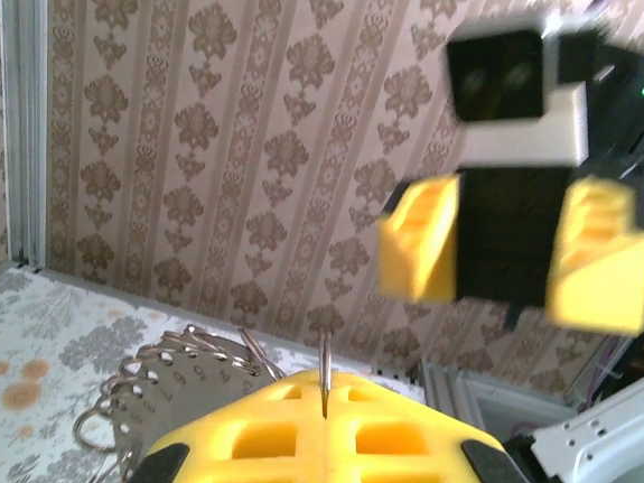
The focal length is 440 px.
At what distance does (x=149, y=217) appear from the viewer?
2.373ft

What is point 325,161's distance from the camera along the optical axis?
25.86 inches

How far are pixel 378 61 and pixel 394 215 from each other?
479 millimetres

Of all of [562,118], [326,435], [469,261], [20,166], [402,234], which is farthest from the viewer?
[20,166]

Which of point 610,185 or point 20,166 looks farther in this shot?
point 20,166

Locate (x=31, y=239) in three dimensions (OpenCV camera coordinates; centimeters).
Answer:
(-50.3, -0.4, 74.4)

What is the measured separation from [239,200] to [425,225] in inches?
21.98

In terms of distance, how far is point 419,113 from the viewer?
61.5 centimetres

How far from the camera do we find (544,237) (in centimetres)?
19.8

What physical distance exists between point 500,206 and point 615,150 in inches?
3.66

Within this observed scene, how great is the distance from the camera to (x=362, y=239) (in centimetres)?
70.6

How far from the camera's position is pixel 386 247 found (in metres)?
0.169

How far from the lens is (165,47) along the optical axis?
23.79 inches

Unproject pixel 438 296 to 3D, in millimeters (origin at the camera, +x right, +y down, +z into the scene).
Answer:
(48, 22, 180)

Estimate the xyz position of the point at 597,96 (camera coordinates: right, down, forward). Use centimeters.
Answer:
(14.9, -7.8, 23.4)

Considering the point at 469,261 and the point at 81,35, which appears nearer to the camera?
the point at 469,261

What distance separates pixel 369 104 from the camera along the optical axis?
0.616 meters

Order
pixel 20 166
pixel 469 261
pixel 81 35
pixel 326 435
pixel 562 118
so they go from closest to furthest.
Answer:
pixel 326 435 < pixel 562 118 < pixel 469 261 < pixel 81 35 < pixel 20 166

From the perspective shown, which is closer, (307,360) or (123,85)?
(123,85)

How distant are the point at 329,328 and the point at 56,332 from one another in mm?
429

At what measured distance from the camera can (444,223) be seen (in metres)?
0.172

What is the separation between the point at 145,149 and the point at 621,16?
0.681 metres

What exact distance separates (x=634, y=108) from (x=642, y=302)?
146mm
